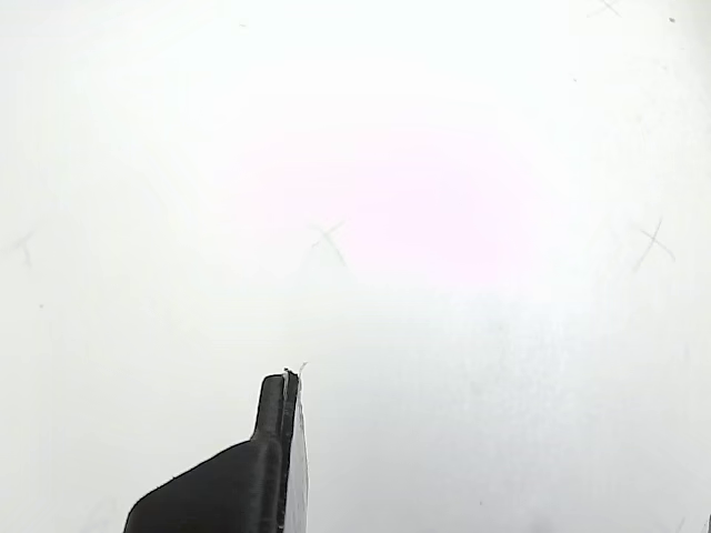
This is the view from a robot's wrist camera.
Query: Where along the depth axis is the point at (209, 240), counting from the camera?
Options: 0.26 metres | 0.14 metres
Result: 0.26 metres
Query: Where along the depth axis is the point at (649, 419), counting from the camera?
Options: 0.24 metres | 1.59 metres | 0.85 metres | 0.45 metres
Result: 0.24 metres
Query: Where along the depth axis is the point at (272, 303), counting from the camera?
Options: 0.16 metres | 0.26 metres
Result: 0.26 metres
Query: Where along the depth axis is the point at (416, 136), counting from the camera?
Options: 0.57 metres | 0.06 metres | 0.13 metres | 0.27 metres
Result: 0.27 metres
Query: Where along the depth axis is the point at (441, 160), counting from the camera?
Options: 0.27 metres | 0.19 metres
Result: 0.27 metres
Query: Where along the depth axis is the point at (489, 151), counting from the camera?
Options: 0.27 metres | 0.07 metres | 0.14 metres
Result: 0.27 metres
